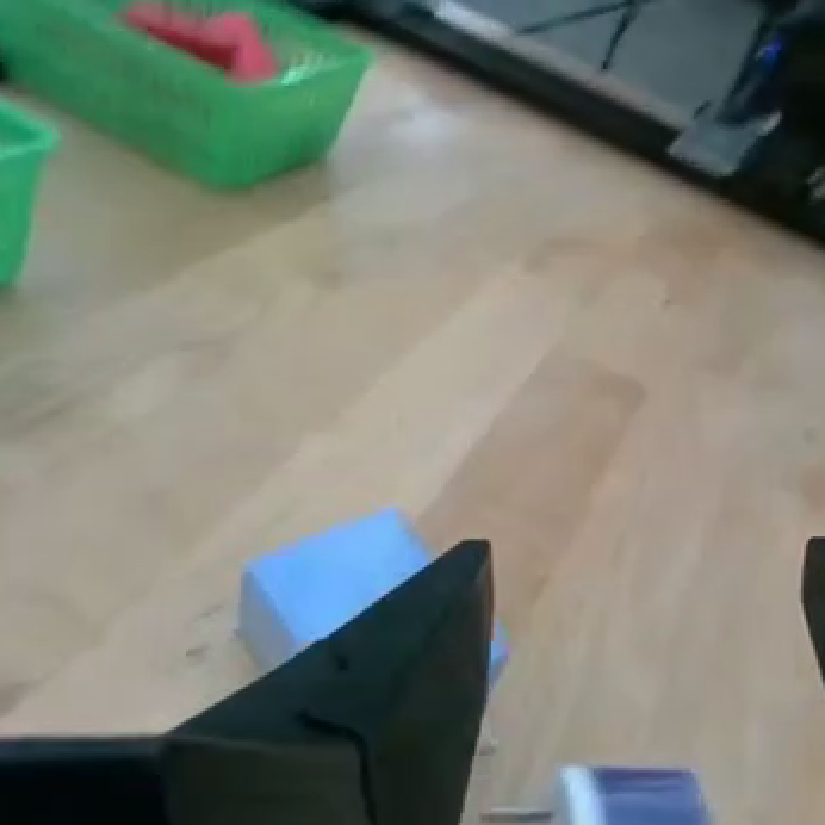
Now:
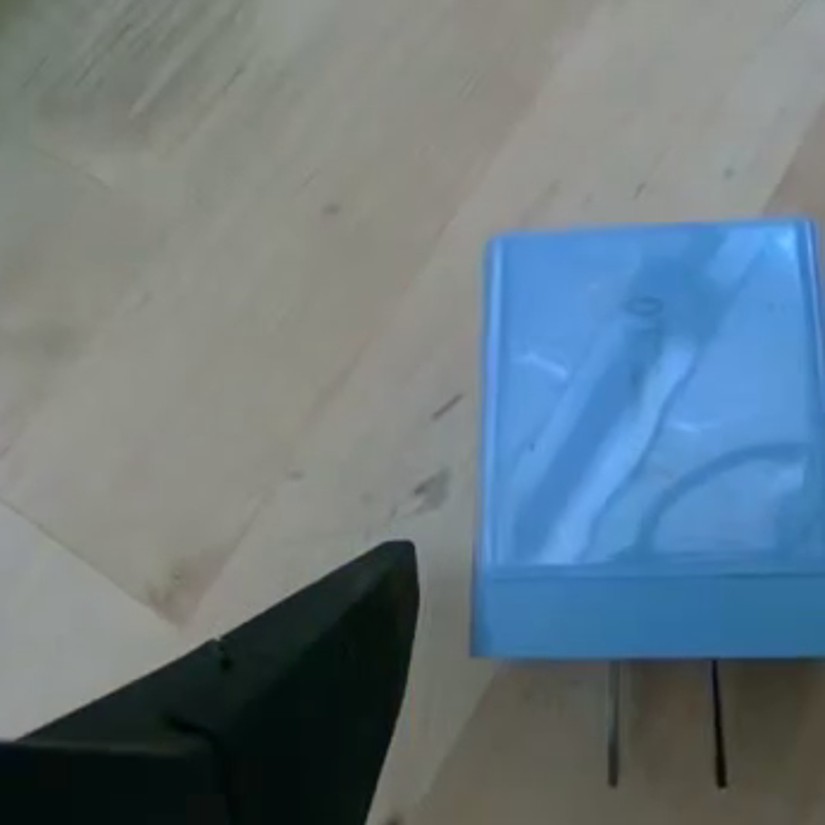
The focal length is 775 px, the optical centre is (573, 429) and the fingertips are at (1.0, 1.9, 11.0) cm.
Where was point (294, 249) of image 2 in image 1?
[114, 518]
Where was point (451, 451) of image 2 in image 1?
[212, 635]
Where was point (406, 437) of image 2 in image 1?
[180, 627]
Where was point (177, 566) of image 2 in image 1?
out of view
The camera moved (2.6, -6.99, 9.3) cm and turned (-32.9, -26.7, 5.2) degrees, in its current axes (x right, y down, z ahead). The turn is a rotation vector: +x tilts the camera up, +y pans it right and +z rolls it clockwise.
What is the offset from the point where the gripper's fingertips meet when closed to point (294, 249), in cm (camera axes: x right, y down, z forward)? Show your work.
Same point in image 1: (114, 518)
Lens distortion: small
Corrected for the turn = (114, 518) rotated by (32.9, 26.7, -5.2) degrees = (496, 84)
Parallax in x = 496 - 294 = 202 px
Pixels from centre = 496 - 573 = -77 px
Depth = (focal length * move right - pixels from centre * move ahead) / parallax = (775 * 2.6 - (-77) * 9.3) / 202 = (2015 - (-716.1)) / 202 = 2731.1 / 202 = 13.5 cm
Right of the camera = (x - centre x) * depth / focal length = (294 - 573) * 13.5 / 775 = -4.9 cm
Down from the camera = (y - centre y) * depth / focal length = (249 - 429) * 13.5 / 775 = -3.1 cm
Offset = (right, down, depth) - fingertips = (-4.9, -3.1, 13.5) - (1.0, 1.9, 11.0) = (-5.9, -5.0, 2.5) cm
Between the fingers? no
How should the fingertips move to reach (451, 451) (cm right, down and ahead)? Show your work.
Same point in image 1: (212, 635)
Lens distortion: small
Corrected for the turn = (212, 635) rotated by (32.9, 26.7, -5.2) degrees = (601, 185)
Parallax in y = 185 - 451 = -266 px
Pixels from centre = 185 - 429 = -244 px
Depth = (focal length * move down - pixels from centre * move ahead) / parallax = (775 * (-6.99) - (-244) * 9.3) / (-266) = (-5417.25 - (-2269.2)) / (-266) = -3148.05 / (-266) = 11.8 cm
Right of the camera = (x - centre x) * depth / focal length = (451 - 573) * 11.8 / 775 = -1.9 cm
Down from the camera = (y - centre y) * depth / focal length = (451 - 429) * 11.8 / 775 = 0.3 cm
Offset = (right, down, depth) - fingertips = (-1.9, 0.3, 11.8) - (1.0, 1.9, 11.0) = (-2.9, -1.6, 0.8) cm
Between the fingers? maybe
